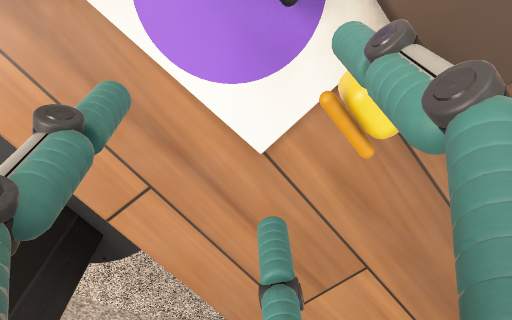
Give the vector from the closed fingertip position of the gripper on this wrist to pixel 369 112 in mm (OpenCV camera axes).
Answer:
(55, -12, 6)

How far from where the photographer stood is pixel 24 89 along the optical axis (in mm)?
244

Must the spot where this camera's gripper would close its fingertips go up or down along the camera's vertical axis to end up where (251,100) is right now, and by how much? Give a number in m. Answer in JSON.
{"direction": "up", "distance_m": 0.029}

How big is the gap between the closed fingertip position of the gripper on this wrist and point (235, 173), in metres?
0.110

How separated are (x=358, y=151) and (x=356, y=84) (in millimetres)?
34

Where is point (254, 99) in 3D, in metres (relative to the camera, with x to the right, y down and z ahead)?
(-0.001, -0.039, 0.247)

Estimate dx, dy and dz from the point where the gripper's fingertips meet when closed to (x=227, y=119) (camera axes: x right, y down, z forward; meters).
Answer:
(-0.014, -0.017, 0.086)

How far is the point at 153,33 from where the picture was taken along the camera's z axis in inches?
8.94

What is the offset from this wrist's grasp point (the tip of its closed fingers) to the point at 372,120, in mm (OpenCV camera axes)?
(57, -9, 9)

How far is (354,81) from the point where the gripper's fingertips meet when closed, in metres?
0.056

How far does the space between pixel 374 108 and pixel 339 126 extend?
0.018 metres

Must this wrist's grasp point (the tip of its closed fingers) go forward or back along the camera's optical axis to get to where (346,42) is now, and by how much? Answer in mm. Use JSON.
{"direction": "back", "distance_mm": 31}

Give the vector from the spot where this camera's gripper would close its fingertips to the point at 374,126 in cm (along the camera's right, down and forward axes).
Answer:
(5.9, -0.6, 1.0)

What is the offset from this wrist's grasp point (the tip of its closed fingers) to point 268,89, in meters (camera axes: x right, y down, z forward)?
(0.012, -0.035, 0.077)

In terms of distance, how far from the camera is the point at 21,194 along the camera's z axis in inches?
3.64

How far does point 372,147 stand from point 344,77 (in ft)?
0.119

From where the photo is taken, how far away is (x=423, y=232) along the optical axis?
0.302 meters

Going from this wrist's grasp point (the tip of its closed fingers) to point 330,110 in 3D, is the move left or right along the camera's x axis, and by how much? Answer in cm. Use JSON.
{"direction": "right", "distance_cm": 3.9}

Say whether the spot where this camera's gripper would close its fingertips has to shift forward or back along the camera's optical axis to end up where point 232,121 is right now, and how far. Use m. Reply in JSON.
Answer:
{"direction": "forward", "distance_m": 0.087}

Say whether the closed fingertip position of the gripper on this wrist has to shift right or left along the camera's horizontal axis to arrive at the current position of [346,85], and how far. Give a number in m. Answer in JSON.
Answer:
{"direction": "right", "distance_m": 0.046}
